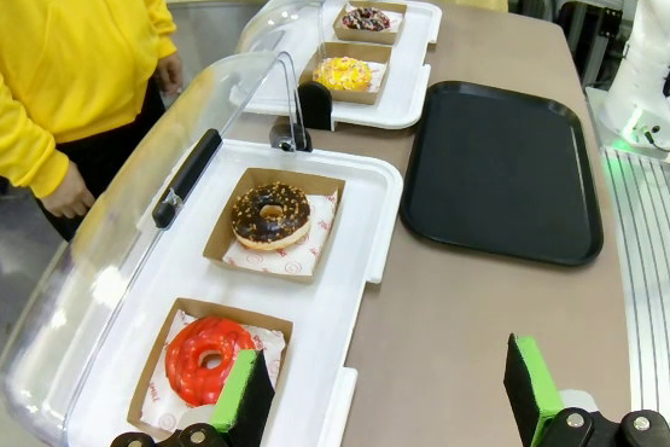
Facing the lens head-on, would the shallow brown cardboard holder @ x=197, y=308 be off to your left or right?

Right.

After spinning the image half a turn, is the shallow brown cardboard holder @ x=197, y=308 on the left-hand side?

No.

